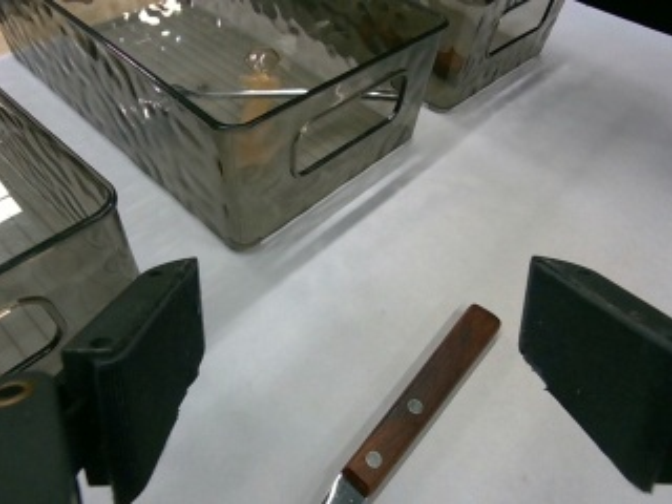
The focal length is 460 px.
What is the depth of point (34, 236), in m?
0.222
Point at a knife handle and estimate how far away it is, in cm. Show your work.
Pixel: (393, 435)
Edge pixels: (407, 389), (435, 411)
Apparent span = √((435 − 407)² + (411 − 389)²) = 36 px
True span ≈ 1.4 cm
Depth = focal length × true span ÷ apparent span = 460 × 1.4 ÷ 36 = 17.9 cm
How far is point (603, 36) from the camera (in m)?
0.420
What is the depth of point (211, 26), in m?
0.369
